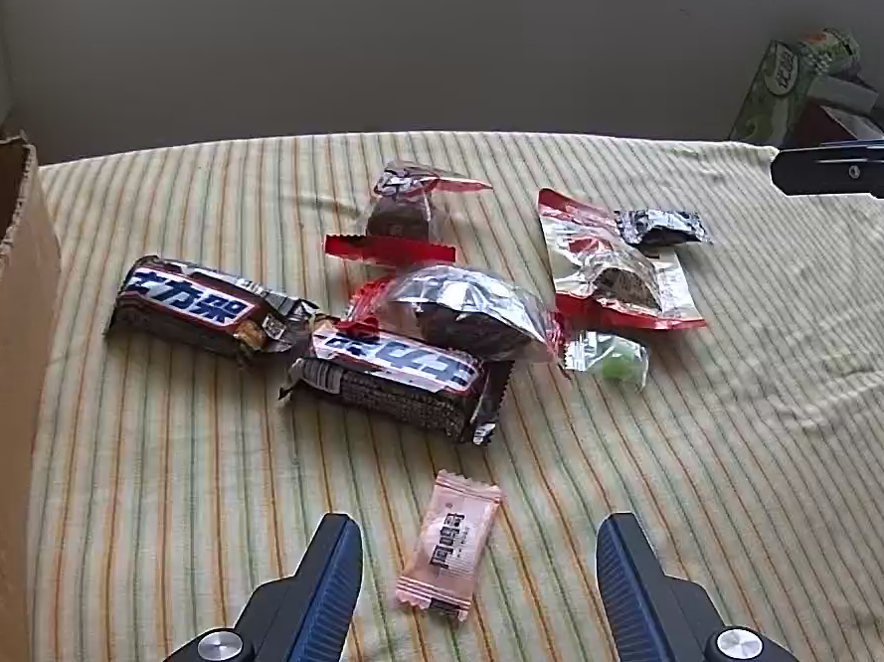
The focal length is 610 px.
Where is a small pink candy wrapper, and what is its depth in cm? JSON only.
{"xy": [439, 578], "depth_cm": 17.7}
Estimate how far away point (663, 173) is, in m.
0.378
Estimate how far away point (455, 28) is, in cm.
70.1
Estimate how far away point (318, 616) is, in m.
0.085
